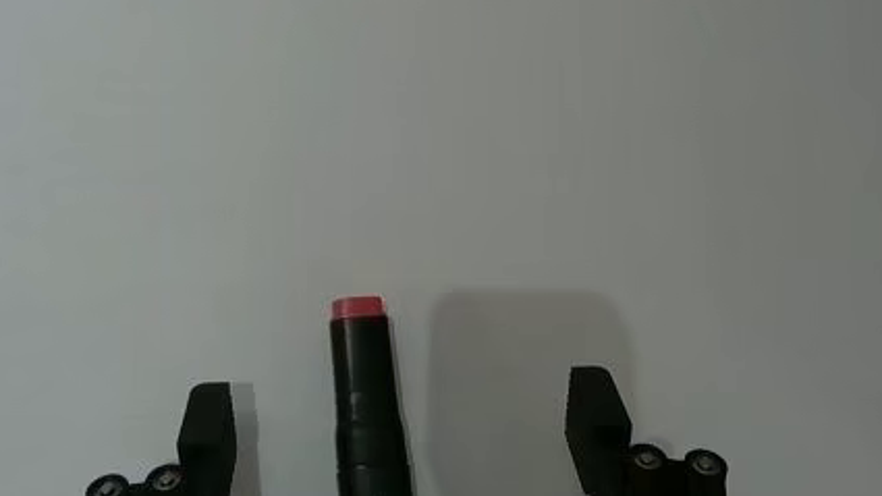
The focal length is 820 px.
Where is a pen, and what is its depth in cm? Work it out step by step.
Position in the image: (362, 438)
Edge pixels: (337, 439), (403, 433)
Apparent size = sqrt((403 - 337)^2 + (439 - 433)^2) = 66 px
Real size ≈ 1.5 cm
Depth = focal length * real size / apparent size = 820 * 1.5 / 66 = 18.6 cm
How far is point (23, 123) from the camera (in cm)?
22.0
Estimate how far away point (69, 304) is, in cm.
20.4
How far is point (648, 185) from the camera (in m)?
0.23
